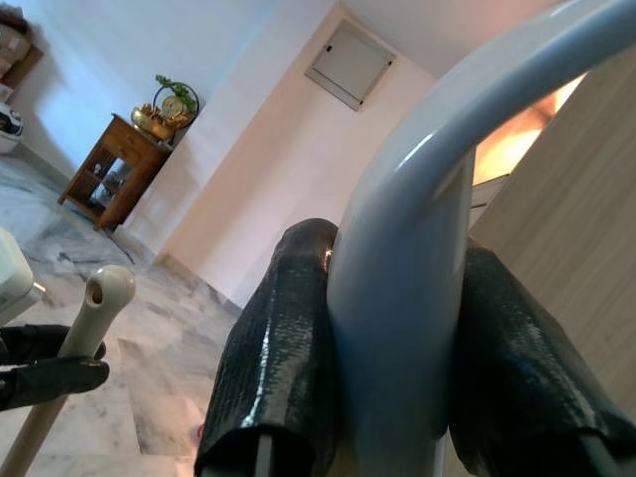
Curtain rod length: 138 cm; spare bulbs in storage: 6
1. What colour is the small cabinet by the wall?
The small cabinet is brown.
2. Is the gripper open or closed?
The gripper is closed around a pale, curved object.
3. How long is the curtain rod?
The curtain rod is 138 cm long.
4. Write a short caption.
A gripper with black fingers holds a smooth, curved object in a room with a marble-look floor.
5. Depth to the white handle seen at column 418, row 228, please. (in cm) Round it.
6
